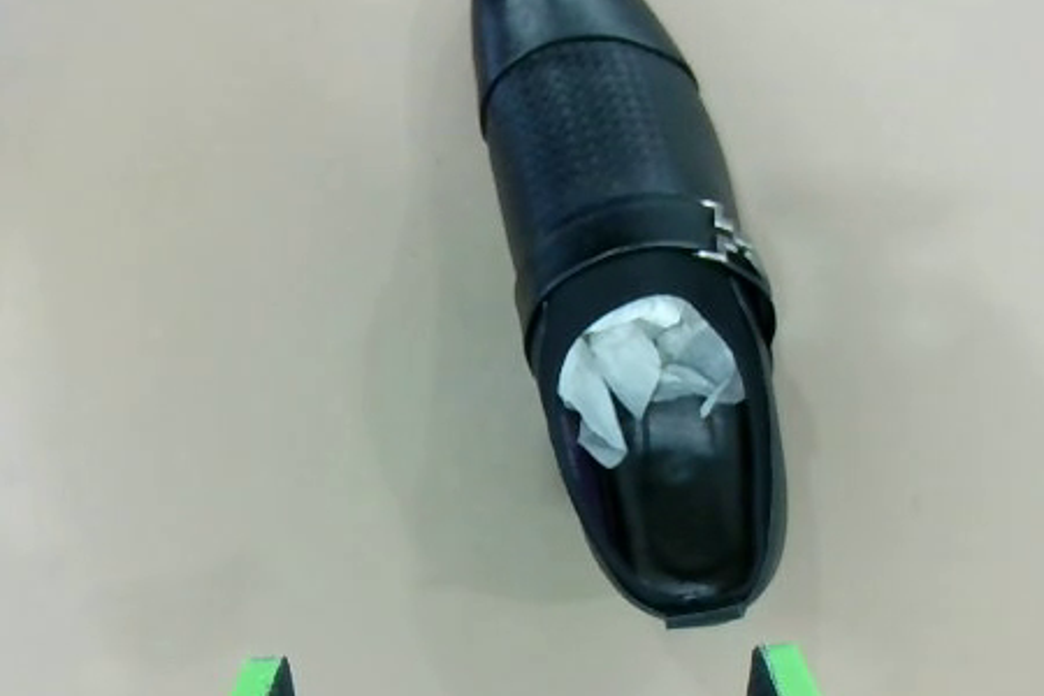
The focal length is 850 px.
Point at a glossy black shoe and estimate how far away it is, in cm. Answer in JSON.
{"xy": [606, 156], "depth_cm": 26.5}
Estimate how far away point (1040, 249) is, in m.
0.303
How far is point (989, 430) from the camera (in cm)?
31.8
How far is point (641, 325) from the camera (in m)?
0.245
